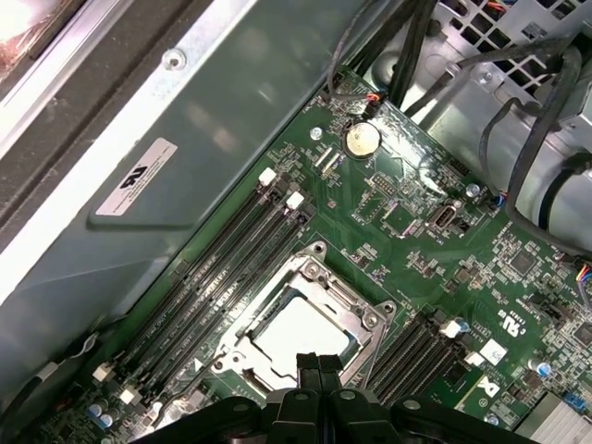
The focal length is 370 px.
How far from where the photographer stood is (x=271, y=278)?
0.726 ft

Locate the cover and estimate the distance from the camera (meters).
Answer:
(356, 314), 0.218 meters

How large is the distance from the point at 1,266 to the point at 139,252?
0.302 ft

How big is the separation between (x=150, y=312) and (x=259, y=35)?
0.176 m

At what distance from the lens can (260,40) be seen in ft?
0.376

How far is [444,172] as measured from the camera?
22.2cm

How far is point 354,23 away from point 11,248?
0.175 meters

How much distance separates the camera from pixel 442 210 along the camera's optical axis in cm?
21.0

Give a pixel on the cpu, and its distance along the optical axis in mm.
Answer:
(301, 331), 214 mm

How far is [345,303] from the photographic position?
21.6cm

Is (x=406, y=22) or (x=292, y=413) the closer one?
(x=292, y=413)

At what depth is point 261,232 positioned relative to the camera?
0.721 ft

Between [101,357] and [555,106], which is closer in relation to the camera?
[555,106]

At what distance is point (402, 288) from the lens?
222mm

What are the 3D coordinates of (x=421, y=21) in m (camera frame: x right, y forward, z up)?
(0.077, 0.224, 0.127)

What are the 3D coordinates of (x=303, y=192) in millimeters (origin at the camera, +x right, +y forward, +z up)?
(5, 221, 20)

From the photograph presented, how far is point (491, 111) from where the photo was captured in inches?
9.24

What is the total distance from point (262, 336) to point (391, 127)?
0.147 metres

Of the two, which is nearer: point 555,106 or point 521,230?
point 555,106
